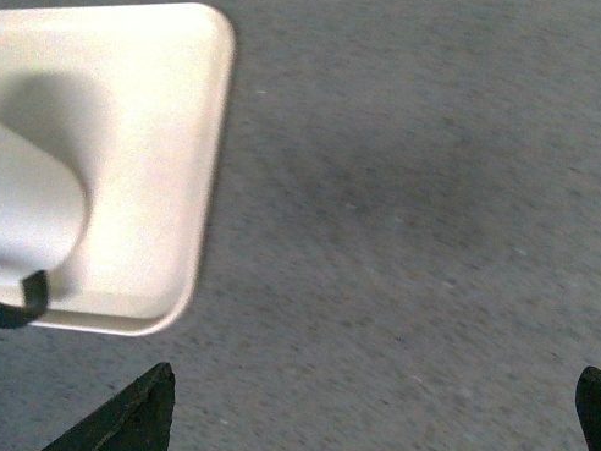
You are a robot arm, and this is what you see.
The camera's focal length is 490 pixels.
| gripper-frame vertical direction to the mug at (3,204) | down |
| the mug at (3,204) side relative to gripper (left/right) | left |
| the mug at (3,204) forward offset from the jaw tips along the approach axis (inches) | 6 |
